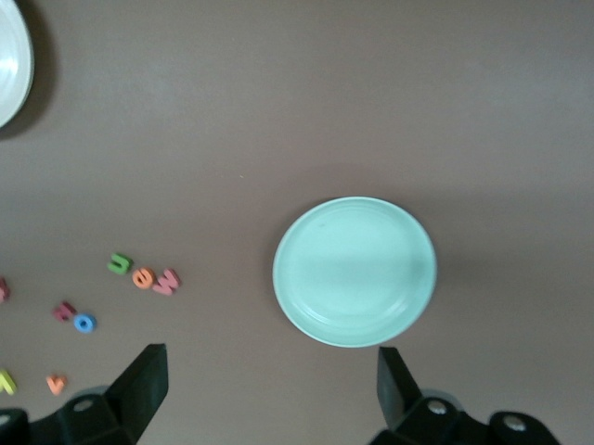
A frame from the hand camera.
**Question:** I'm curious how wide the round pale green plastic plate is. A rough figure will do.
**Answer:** About 199 millimetres across.

